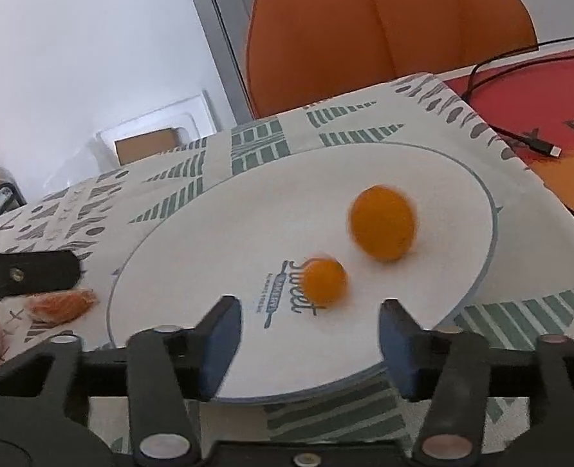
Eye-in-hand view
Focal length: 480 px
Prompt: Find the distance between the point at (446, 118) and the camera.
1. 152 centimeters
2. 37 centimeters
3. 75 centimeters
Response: 2

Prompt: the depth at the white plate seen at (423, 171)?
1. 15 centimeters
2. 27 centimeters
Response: 2

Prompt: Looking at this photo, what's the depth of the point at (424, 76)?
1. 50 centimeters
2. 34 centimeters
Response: 1

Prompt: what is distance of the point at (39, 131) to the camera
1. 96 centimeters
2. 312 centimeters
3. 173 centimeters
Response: 3

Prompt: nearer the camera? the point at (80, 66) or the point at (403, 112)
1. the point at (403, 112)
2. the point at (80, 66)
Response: 1

